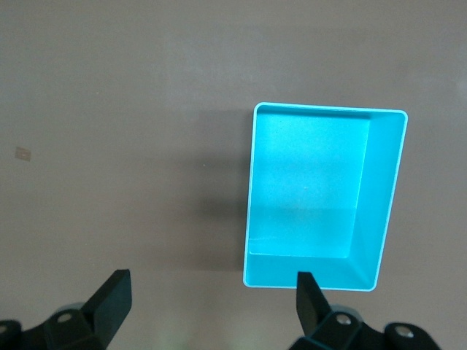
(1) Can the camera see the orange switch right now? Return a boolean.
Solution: false
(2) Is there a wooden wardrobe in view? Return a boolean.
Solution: false
